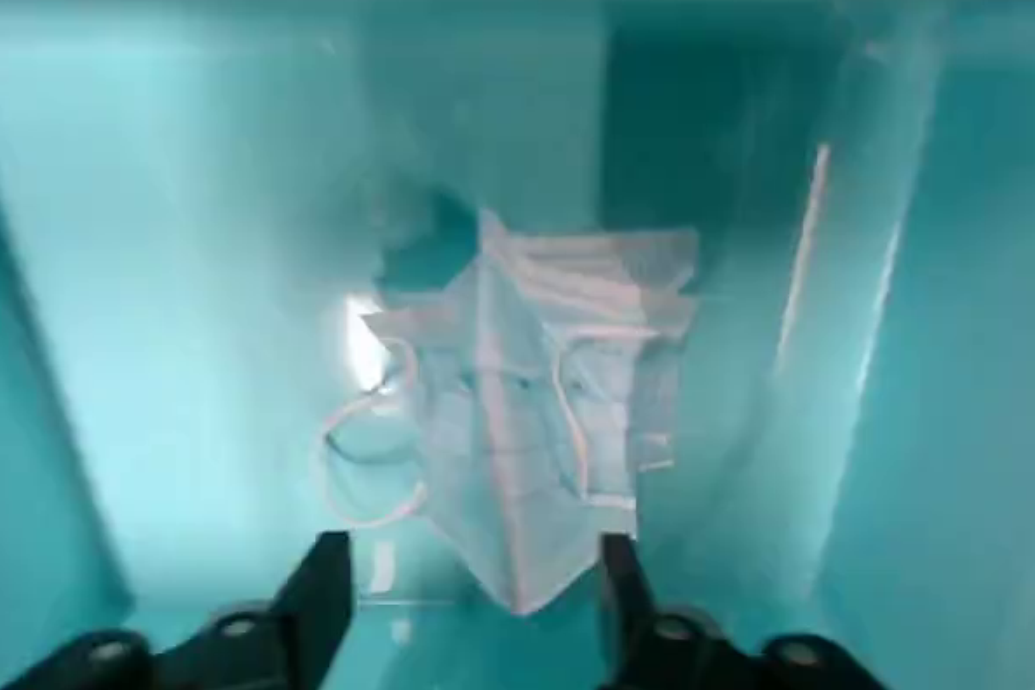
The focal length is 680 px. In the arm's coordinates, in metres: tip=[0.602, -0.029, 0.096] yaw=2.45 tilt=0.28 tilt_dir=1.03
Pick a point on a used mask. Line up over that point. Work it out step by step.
Used mask: pixel (530, 438)
Where the gripper would land: (481, 433)
Error right in the image ≈ 0.015 m
Error up in the image ≈ -0.004 m
Image right, in the arm's axes = (cos(yaw), sin(yaw)) = (cos(2.45), sin(2.45)) = (-0.770, 0.638)
Image up, in the arm's axes = (-sin(yaw), cos(yaw)) = (-0.638, -0.770)
Move = error right × image right + error up × image up = 0.015 × (-0.770, 0.638) + (-0.004) × (-0.638, -0.770) = (-0.009, 0.013) m
Goal = tip + move = (0.602, -0.029) + (-0.009, 0.013) = (0.593, -0.016) m
Distance to move = √((-0.009)² + 0.013²) = 0.016 m
Lined up before the move (within 0.02 m)? 0.016 < 0.02, so yes
